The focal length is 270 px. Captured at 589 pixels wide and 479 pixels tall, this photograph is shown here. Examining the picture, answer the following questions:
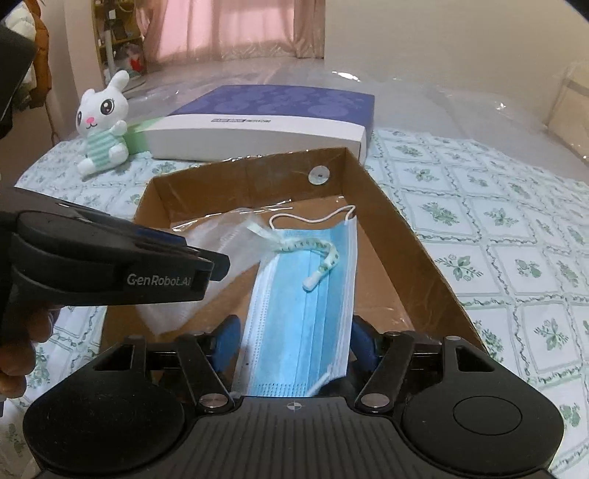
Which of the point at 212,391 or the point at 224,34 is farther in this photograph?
the point at 224,34

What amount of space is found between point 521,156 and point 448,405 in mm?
716

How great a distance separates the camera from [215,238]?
23.3cm

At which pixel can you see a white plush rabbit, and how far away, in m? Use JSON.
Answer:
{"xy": [103, 121], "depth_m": 0.354}

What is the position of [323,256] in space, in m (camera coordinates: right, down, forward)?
(0.025, 0.002, 0.237)

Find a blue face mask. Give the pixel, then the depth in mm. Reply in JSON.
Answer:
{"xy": [302, 313], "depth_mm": 199}

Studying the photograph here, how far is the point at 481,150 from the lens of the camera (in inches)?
17.39

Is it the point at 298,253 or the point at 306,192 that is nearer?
the point at 298,253

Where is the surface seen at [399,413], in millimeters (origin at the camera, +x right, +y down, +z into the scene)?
(25, 38, 54)

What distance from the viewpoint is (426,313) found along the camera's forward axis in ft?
0.58

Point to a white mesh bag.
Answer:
[166,313]

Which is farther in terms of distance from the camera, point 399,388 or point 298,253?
point 298,253

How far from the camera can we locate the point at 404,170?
0.36 metres

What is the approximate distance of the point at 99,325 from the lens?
204 mm

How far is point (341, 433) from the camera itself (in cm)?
4.6

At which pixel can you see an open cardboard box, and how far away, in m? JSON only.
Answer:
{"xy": [405, 235], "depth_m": 0.195}

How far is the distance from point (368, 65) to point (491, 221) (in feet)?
3.23

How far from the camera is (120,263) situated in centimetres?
7.6

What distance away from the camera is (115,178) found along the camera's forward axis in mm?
389

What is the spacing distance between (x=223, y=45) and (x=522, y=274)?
6.713 feet

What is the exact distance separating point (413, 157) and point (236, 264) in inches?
13.26
